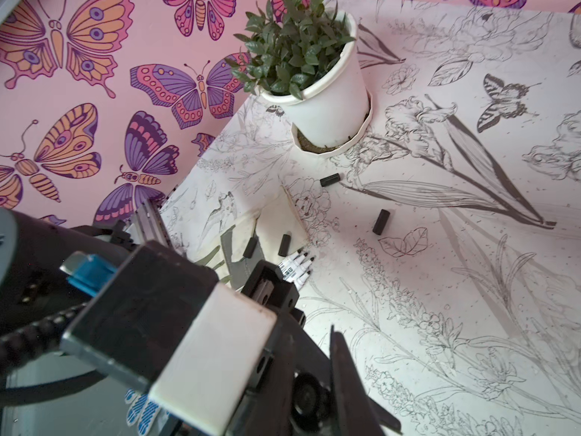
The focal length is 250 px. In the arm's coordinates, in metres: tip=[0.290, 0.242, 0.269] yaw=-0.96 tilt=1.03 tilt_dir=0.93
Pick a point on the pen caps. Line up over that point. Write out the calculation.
Pen caps: pixel (381, 221)
Where the gripper would land: (307, 350)
Gap right in the image ≈ -0.010 m (measured parallel to the ground, though from here the point appears right of the landing spot)
Gap up in the image ≈ 0.151 m
Image right, in the arm's axes = (cos(yaw), sin(yaw)) = (cos(-0.96), sin(-0.96)) = (0.574, -0.819)
Image up, in the arm's axes = (-sin(yaw), cos(yaw)) = (0.819, 0.574)
Move = gap right * image right + gap up * image up = -0.010 * (0.574, -0.819) + 0.151 * (0.819, 0.574) = (0.118, 0.095) m
New position = tip + move = (0.290, 0.242) + (0.118, 0.095) = (0.408, 0.337) m
Length of the move = sqrt(0.118^2 + 0.095^2) = 0.151 m
Already lined up (within 0.02 m)? 0.151 >= 0.02, so no
